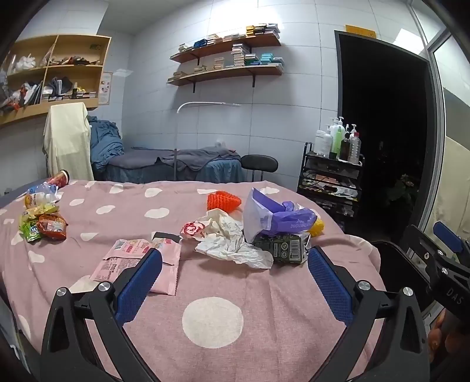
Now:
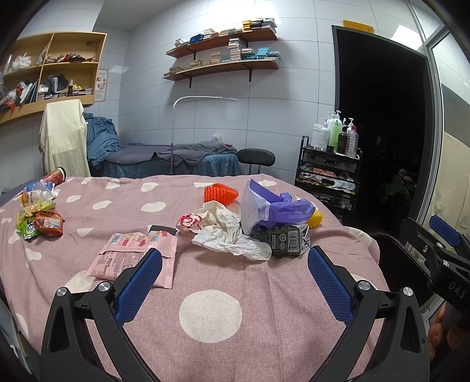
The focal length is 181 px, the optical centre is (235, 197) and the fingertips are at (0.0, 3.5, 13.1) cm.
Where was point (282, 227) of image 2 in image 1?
[284, 236]
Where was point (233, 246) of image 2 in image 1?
[235, 255]
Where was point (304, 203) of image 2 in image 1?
[306, 212]
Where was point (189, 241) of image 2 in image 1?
[192, 249]
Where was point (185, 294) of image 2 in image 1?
[188, 301]
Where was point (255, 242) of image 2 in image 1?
[257, 250]
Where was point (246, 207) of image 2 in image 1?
[248, 215]
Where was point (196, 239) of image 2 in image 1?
[199, 246]
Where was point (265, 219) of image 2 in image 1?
[267, 228]
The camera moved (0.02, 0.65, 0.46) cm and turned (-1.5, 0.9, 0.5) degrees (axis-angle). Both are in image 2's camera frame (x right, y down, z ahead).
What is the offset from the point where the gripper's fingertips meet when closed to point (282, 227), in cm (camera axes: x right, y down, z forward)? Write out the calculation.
Same point in image 1: (284, 236)
Lens distortion: small
Corrected for the turn = (284, 236) rotated by (1.5, -0.9, -0.5) degrees = (281, 231)
Disparity in y = 231 - 227 = 4 px, too small to triangulate
Depth by eye ≈ 27.7 cm
Right of the camera ≈ 7.3 cm
Down from the camera ≈ 4.8 cm
Offset = (right, down, depth) - fingertips = (7.3, 4.8, 27.7) - (0.0, 3.5, 13.1) = (7.3, 1.3, 14.6) cm
Between the fingers? no
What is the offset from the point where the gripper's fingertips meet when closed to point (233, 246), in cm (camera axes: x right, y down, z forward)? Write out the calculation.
Same point in image 1: (235, 255)
Lens distortion: small
Corrected for the turn = (235, 255) rotated by (1.5, -0.9, -0.5) degrees = (233, 250)
Disparity in y = 250 - 246 = 4 px, too small to triangulate
Depth by eye ≈ 23.6 cm
Right of the camera ≈ -0.3 cm
Down from the camera ≈ 6.6 cm
Offset = (right, down, depth) - fingertips = (-0.3, 6.6, 23.6) - (0.0, 3.5, 13.1) = (-0.3, 3.1, 10.5) cm
Between the fingers? no
